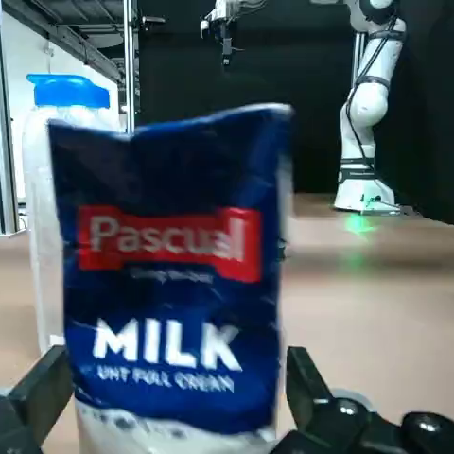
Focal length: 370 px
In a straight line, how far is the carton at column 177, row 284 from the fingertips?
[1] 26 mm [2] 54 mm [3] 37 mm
[2] 54 mm

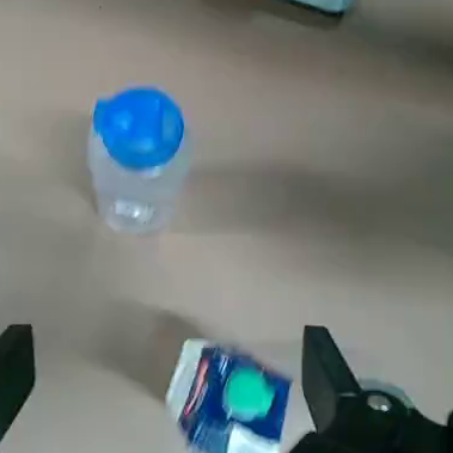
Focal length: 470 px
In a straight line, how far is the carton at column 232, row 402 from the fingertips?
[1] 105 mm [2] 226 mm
[2] 226 mm

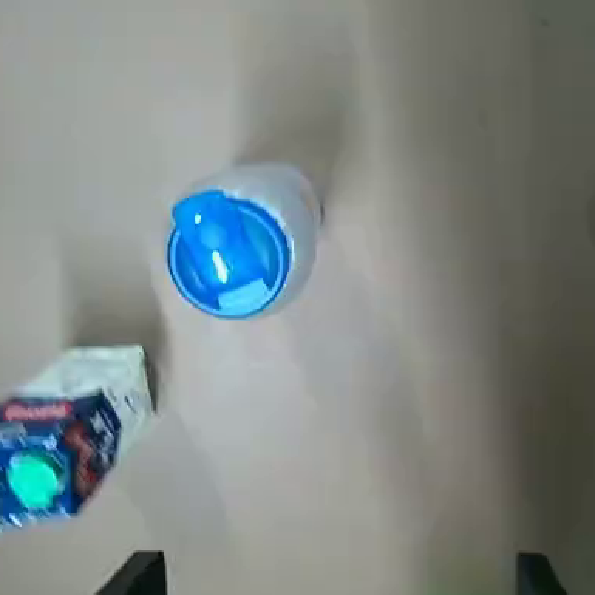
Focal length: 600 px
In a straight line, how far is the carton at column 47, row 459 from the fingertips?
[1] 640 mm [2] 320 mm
[2] 320 mm

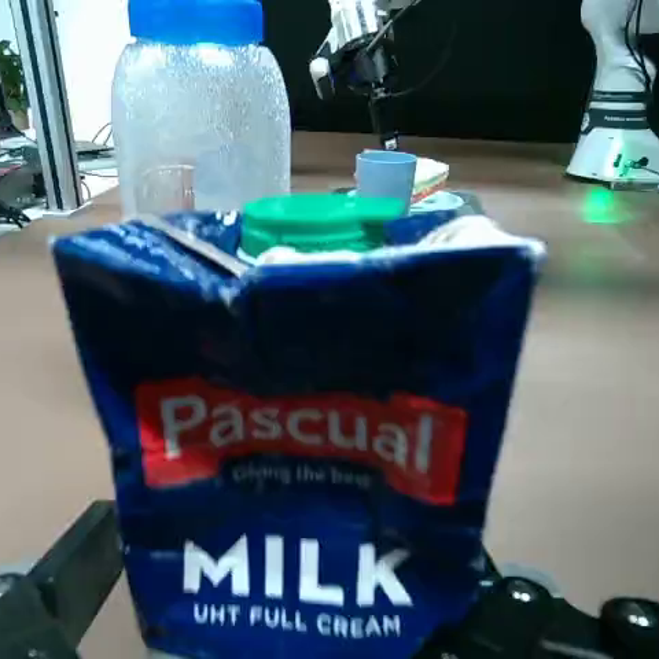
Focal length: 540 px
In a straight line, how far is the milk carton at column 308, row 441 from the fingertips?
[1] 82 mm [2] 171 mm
[1] 82 mm

